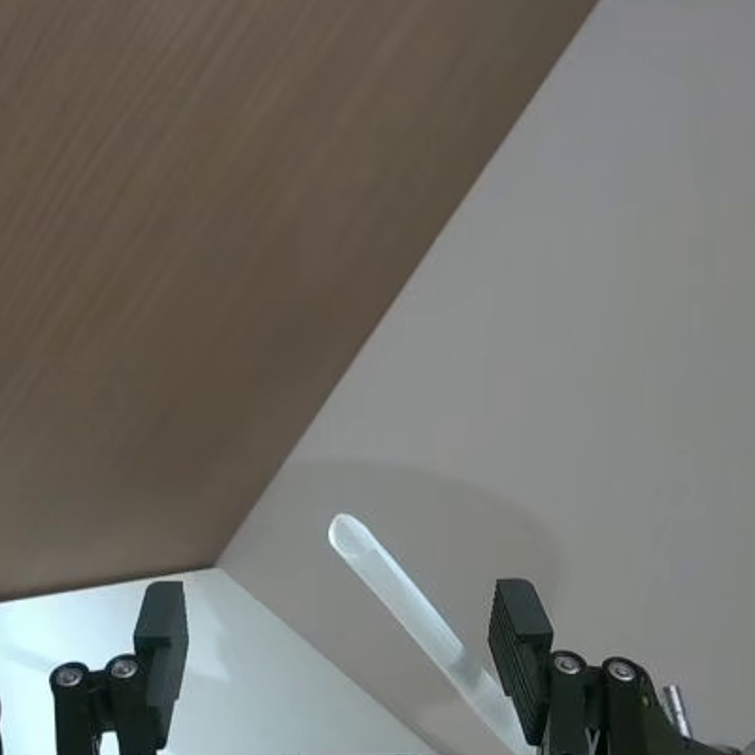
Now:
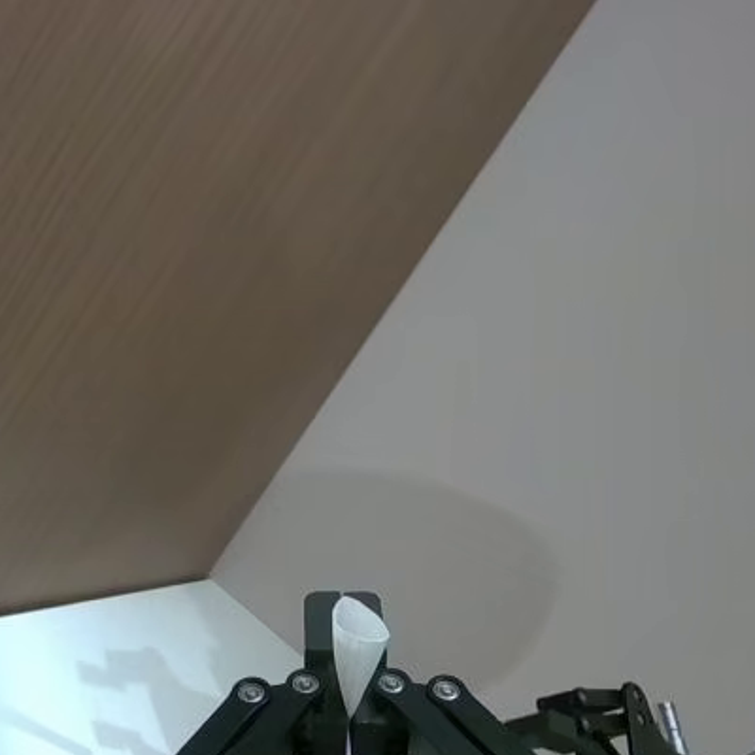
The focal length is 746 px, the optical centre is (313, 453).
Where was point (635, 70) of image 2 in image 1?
[645, 57]
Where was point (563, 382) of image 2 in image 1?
[571, 370]
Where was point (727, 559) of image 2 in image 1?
[735, 547]
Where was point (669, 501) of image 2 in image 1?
[677, 489]
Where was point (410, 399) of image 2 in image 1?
[418, 387]
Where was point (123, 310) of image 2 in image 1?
[134, 296]
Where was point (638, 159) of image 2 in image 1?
[648, 146]
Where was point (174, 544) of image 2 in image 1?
[183, 531]
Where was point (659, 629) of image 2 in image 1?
[666, 617]
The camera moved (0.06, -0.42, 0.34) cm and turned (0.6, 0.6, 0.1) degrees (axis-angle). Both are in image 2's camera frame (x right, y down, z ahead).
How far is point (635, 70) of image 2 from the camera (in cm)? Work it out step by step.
Same point in image 1: (645, 57)
Lens distortion: small
With the camera's turn undone = (645, 57) rotated by (-0.6, -0.6, -0.1) degrees = (633, 68)
Shift in x = 633 - 635 = -2 px, too small to triangulate
Estimated depth ~ 69.7 cm
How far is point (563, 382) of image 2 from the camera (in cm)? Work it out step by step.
Same point in image 1: (571, 370)
Lens distortion: small
With the camera's turn undone = (571, 370) rotated by (-0.6, -0.6, -0.1) degrees = (562, 378)
Shift in y = 378 - 382 = -4 px, too small to triangulate
Estimated depth ~ 71.7 cm
